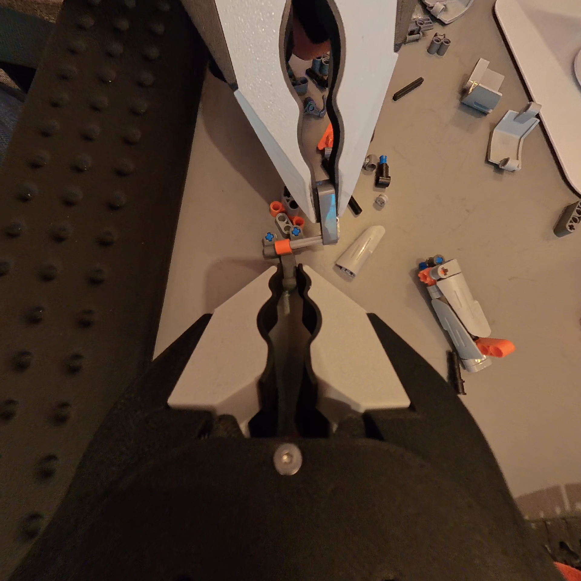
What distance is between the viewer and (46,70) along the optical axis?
153mm

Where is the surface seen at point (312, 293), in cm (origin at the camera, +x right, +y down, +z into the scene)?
(1.0, 0.1, 10.6)

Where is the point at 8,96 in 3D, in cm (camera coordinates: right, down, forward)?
(-28.9, -19.9, 25.1)

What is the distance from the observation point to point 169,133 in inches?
6.10

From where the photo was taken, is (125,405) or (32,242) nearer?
(125,405)

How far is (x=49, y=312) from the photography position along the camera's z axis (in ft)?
0.397

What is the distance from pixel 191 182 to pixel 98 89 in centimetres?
7.5

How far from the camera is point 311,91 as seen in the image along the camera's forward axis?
0.627 feet

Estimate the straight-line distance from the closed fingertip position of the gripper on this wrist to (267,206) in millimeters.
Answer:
48

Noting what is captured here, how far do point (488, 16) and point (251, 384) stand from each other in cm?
37.1

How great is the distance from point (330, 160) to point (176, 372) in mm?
111

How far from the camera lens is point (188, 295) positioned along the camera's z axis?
0.487 ft

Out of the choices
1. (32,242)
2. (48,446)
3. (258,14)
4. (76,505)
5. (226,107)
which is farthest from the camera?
(226,107)

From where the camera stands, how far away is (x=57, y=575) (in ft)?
0.119

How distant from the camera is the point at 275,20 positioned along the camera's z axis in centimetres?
8.6

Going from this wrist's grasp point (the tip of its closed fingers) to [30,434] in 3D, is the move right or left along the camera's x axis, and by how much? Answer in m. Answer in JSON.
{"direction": "left", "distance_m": 0.116}

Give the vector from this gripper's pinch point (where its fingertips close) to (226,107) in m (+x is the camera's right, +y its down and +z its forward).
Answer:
(-0.048, -0.122, 0.029)

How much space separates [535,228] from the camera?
17.5 centimetres

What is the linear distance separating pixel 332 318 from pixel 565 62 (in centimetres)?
32.7

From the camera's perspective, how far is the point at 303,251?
160 millimetres

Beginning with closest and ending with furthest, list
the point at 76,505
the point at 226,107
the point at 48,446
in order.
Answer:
the point at 76,505, the point at 48,446, the point at 226,107

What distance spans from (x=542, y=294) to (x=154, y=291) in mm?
247

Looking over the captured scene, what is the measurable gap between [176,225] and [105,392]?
0.326ft

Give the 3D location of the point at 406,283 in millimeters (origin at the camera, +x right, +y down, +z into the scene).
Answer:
(76, -5, 160)

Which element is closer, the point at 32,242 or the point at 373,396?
the point at 373,396

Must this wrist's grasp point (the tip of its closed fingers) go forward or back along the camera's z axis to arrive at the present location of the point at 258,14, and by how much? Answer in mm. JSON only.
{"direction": "back", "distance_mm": 68}

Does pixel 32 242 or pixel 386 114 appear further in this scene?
pixel 386 114
